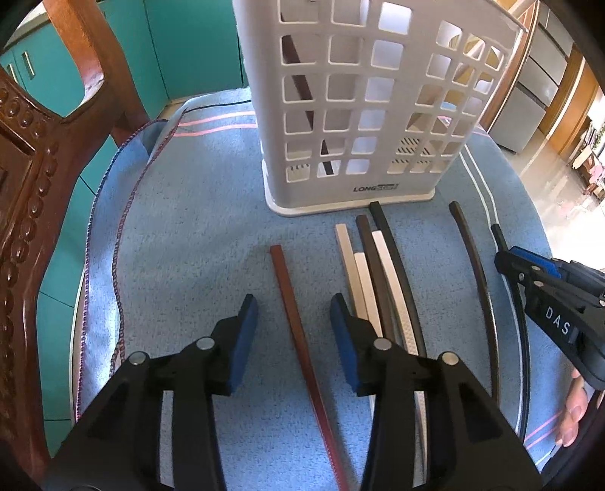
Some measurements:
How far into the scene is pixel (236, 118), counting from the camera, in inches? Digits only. 7
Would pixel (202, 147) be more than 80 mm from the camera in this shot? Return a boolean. true
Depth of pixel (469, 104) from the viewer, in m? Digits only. 0.08
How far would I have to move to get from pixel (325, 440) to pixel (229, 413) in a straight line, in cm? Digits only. 5
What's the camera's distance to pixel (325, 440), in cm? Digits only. 9
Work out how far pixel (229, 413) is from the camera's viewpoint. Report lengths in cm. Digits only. 9
